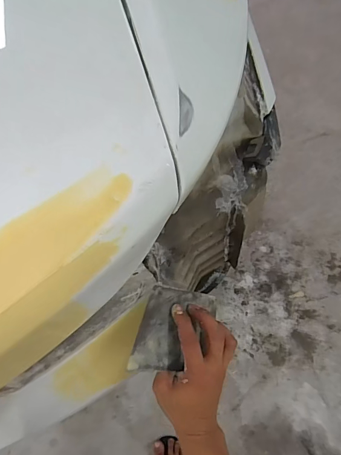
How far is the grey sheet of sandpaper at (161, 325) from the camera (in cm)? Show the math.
Edges: (186, 290), (161, 370)
Real size ≈ 10.4 cm
Apparent size = √((186 - 161)² + (370 - 290)²) = 84 px
Focal length ≈ 360 px
Depth = focal length · real size / apparent size = 360 · 10.4 / 84 = 44.6 cm
